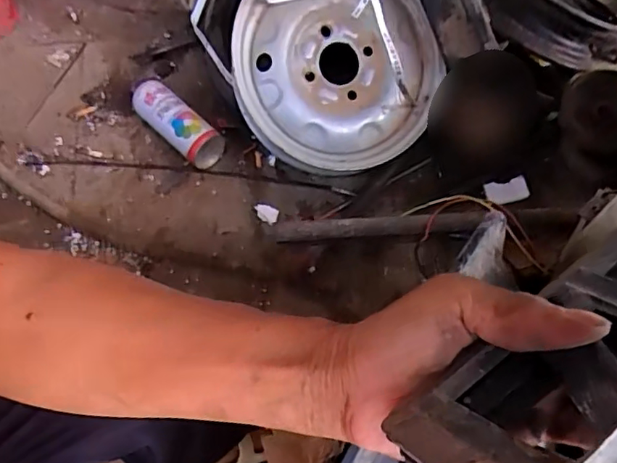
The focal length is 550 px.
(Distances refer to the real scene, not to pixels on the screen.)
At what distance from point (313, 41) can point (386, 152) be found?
0.626ft

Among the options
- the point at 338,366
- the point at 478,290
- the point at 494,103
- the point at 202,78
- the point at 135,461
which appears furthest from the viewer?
the point at 202,78

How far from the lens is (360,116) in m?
0.869

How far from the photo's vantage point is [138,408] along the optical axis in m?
0.275

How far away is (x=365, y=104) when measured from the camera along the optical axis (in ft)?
2.854

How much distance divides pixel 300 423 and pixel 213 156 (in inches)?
27.76

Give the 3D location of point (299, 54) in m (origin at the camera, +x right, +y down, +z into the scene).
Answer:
(-0.011, -0.253, 0.859)

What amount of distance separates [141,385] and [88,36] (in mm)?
920

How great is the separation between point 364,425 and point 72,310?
158 millimetres

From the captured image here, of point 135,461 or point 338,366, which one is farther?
point 135,461

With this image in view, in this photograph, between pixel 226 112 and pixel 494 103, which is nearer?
pixel 494 103

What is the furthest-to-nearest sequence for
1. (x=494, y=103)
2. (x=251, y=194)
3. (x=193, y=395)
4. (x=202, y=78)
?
1. (x=202, y=78)
2. (x=251, y=194)
3. (x=494, y=103)
4. (x=193, y=395)

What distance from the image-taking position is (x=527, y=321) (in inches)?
7.81

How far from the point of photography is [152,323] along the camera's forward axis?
0.273m

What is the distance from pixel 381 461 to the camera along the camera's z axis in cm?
27.1

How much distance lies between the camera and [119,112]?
971mm

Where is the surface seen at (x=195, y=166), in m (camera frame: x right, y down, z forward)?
(-0.178, -0.098, 0.914)

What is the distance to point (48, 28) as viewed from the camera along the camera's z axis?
1052 millimetres

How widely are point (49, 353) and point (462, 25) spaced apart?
679mm

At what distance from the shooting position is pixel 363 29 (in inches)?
32.76

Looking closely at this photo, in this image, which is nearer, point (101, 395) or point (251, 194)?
point (101, 395)

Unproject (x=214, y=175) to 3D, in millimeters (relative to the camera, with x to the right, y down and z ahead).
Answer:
(-149, -85, 917)

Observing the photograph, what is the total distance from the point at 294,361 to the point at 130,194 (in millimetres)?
753
